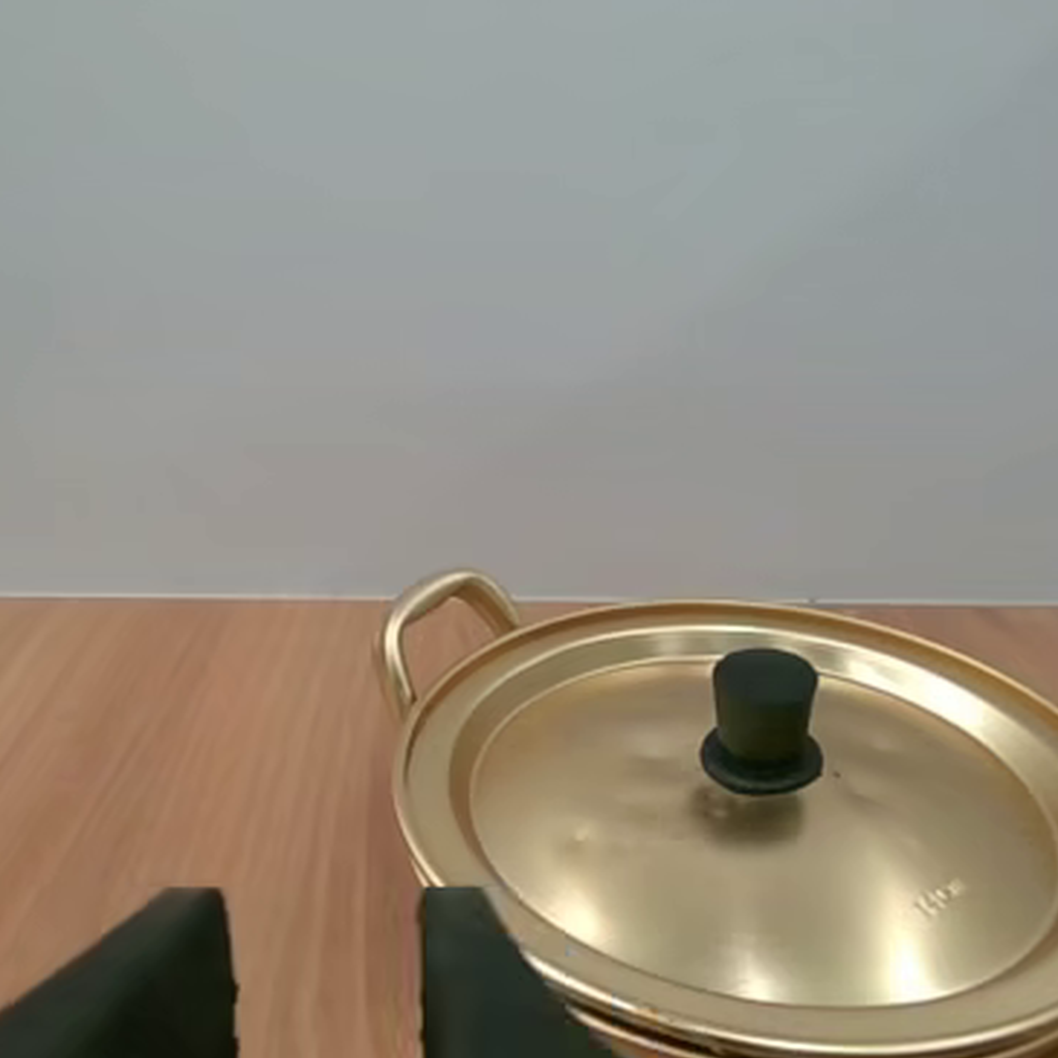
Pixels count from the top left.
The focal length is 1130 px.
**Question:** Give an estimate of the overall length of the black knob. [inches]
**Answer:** 1.3 in.

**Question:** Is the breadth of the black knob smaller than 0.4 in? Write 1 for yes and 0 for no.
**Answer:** 0

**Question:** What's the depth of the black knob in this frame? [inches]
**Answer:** 9.6 in.

